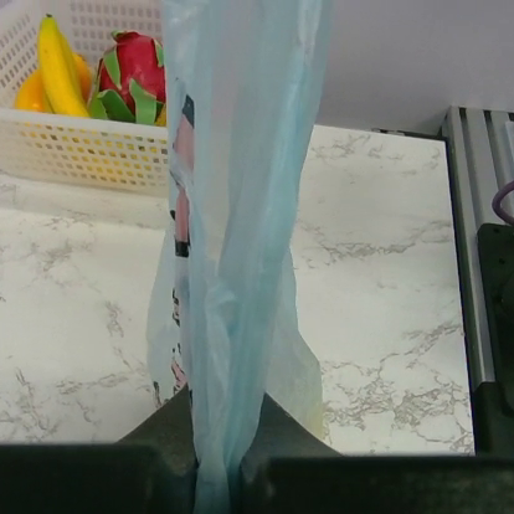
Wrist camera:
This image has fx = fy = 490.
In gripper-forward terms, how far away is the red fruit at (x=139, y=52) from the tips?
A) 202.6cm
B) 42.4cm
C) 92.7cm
B)
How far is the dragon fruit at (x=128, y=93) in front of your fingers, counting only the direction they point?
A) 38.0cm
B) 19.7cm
A)
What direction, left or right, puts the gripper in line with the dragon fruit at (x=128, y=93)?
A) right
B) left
B)
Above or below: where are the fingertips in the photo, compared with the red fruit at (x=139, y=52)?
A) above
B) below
B)
